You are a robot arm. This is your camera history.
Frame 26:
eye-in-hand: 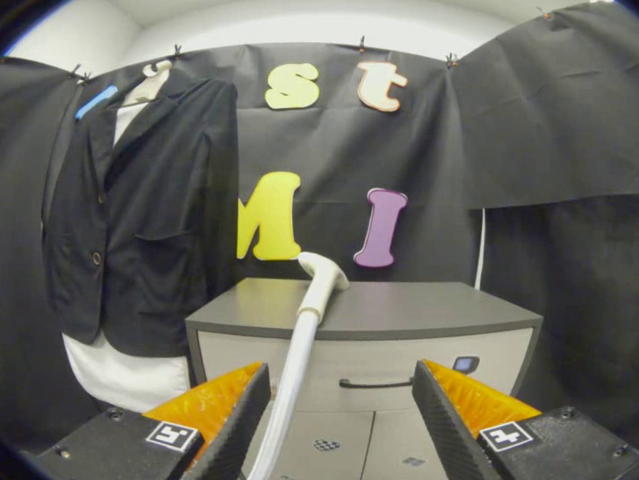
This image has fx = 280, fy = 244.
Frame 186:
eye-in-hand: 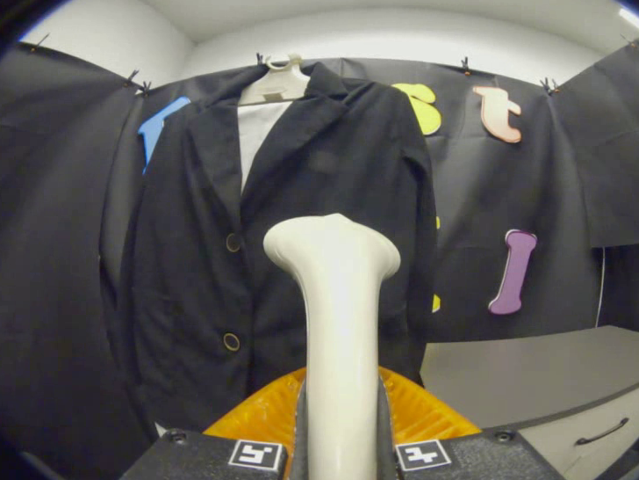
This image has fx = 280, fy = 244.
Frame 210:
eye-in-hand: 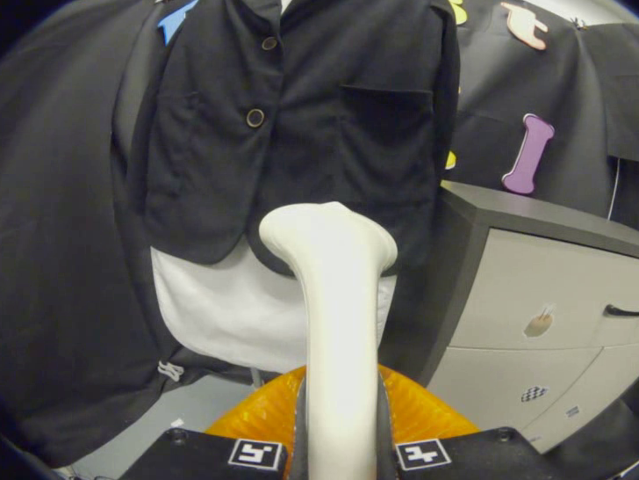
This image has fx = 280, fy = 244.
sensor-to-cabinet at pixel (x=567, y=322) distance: 22.7 cm
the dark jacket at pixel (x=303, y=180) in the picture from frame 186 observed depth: 33.3 cm
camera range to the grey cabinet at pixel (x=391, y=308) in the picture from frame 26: 43.4 cm
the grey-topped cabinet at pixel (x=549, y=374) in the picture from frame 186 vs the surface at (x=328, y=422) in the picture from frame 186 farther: the grey-topped cabinet at pixel (x=549, y=374) in the picture from frame 186
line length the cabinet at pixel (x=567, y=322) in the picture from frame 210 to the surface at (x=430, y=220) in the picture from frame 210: 23.6 cm
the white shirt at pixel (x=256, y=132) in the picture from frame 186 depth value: 35.8 cm
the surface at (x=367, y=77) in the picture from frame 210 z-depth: 27.7 cm
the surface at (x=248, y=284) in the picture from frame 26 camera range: 59.2 cm
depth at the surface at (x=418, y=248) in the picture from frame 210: 32.4 cm
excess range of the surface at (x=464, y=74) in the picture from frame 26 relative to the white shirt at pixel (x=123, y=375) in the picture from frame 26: 37.2 cm
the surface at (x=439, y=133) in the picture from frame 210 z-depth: 30.4 cm
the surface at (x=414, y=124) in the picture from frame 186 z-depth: 36.6 cm
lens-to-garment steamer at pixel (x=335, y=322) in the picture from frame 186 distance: 12.4 cm
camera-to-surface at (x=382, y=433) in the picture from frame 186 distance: 7.2 cm
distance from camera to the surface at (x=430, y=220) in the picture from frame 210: 32.6 cm
